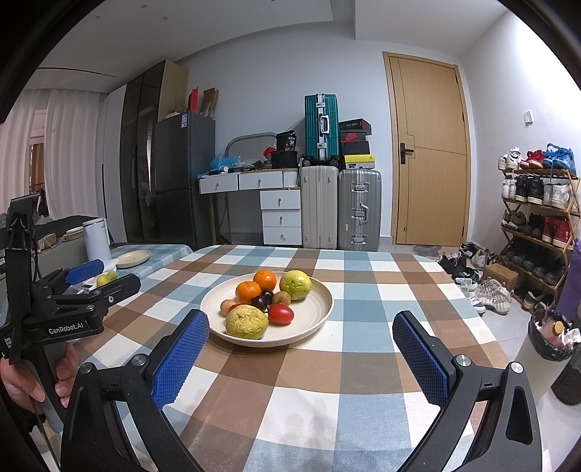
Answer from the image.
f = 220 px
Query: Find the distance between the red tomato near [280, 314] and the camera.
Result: approx. 29.9 cm
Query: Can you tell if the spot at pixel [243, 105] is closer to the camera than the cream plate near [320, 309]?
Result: no
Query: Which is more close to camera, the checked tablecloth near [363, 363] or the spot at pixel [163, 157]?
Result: the checked tablecloth near [363, 363]
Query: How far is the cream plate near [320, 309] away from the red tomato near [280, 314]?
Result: approx. 7.0 cm
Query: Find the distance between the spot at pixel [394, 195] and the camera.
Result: approx. 247.0 cm
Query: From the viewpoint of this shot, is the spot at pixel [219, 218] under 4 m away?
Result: yes
